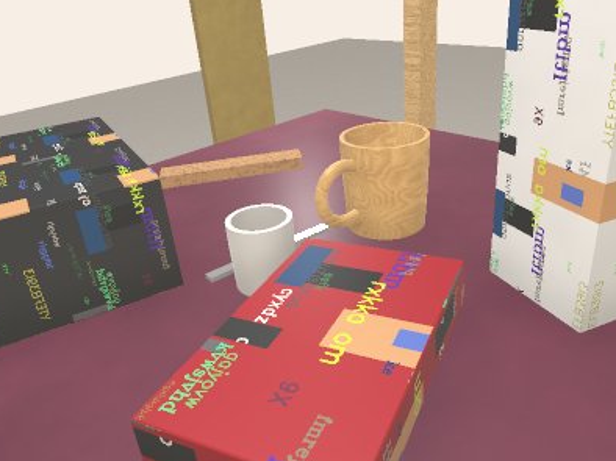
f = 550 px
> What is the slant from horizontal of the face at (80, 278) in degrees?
90
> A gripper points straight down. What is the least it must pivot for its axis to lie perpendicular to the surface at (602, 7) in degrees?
90
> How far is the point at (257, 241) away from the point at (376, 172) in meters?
0.11
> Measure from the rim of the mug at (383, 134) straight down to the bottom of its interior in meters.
0.08
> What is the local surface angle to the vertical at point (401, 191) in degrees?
2
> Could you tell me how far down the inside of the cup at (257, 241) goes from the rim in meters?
0.05
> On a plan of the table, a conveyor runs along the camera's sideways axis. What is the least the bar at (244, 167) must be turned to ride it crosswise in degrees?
82
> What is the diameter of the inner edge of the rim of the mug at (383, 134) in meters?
0.06
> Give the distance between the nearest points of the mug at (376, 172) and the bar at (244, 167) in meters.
0.13
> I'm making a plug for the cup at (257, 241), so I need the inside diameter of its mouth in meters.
0.04
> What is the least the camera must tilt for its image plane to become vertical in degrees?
27
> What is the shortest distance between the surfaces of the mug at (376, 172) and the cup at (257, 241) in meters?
0.03
